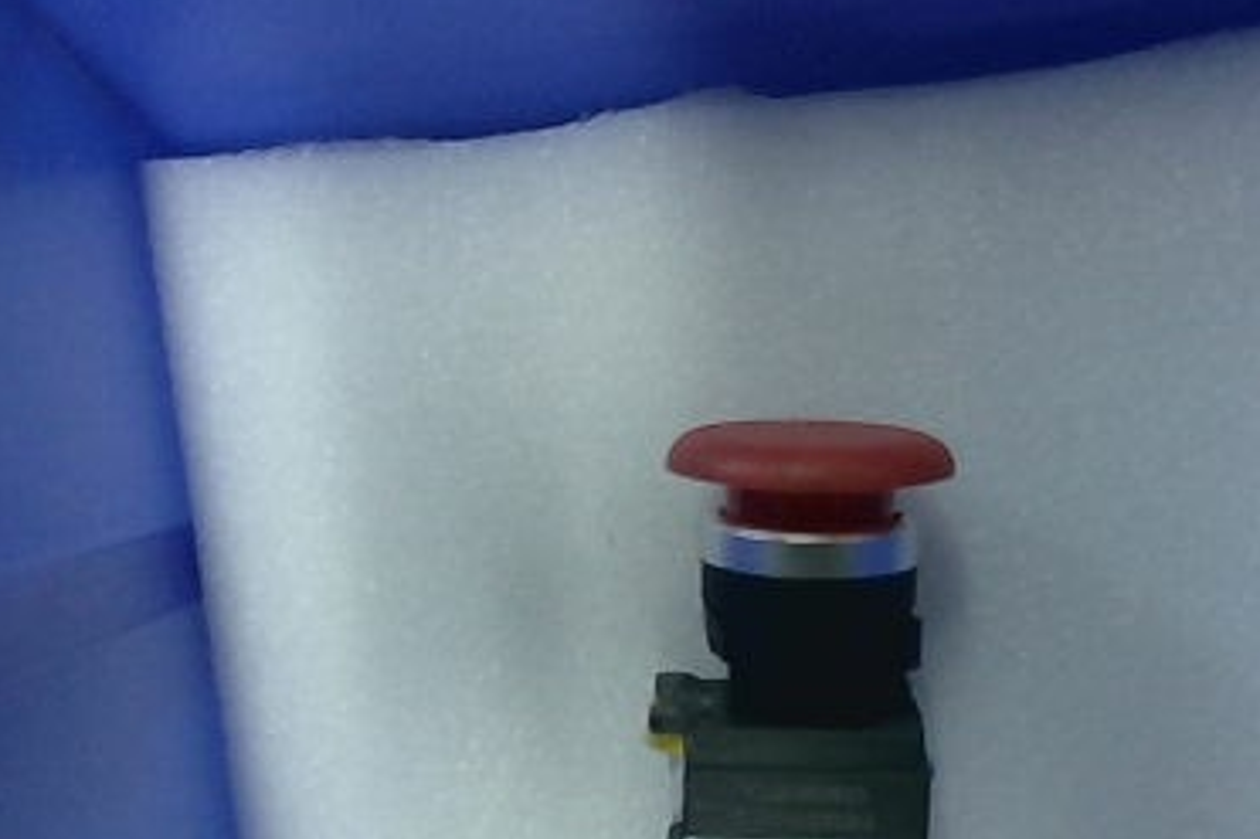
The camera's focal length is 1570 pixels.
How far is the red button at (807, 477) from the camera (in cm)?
20.1
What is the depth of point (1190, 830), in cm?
23.6
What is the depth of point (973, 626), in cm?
23.3
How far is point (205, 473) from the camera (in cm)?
23.2
